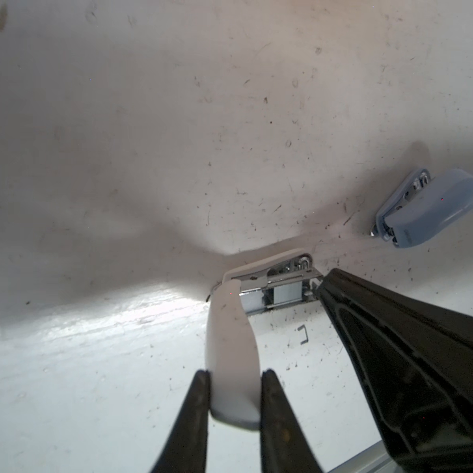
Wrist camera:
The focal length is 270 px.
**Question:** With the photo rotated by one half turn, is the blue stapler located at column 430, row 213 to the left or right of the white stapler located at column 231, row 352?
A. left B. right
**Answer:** A. left

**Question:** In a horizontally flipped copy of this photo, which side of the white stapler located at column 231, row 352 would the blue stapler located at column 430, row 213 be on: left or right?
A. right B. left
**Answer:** B. left

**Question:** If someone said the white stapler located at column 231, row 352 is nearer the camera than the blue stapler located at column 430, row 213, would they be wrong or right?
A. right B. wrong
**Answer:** A. right

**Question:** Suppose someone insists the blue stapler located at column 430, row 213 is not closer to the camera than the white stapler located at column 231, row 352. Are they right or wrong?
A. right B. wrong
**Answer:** A. right

